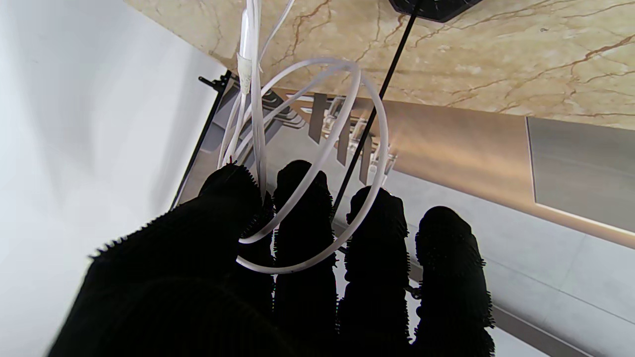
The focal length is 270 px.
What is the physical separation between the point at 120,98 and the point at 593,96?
1643 mm

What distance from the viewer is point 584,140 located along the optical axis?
0.372 meters

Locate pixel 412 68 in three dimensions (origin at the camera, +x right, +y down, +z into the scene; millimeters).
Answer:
(150, -176, 398)

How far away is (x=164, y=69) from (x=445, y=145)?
56.32 inches

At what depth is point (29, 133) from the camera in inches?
45.73

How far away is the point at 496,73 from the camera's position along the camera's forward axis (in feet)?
1.077

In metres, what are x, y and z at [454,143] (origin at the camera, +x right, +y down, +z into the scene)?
(0.259, -0.080, 0.485)

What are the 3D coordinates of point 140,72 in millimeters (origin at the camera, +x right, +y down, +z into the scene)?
(-833, -568, 1327)

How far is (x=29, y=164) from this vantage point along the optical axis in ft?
3.918

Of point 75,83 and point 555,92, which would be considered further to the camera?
point 75,83

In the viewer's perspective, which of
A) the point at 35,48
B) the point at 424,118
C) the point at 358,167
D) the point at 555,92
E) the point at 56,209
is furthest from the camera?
the point at 56,209

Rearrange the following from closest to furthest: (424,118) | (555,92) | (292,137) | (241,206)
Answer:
1. (241,206)
2. (555,92)
3. (424,118)
4. (292,137)

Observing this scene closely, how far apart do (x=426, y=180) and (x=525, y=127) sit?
167mm

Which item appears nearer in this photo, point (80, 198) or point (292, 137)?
point (292, 137)

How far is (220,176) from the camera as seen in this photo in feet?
0.309

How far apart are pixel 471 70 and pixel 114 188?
1.677 m

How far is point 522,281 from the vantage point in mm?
396

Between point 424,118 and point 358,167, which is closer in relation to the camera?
point 424,118

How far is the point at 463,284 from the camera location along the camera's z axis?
0.305 ft

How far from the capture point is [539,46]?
0.862 feet

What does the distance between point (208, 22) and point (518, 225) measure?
0.667 meters

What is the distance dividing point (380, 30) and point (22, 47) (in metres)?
1.470

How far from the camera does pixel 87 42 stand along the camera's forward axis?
1168mm
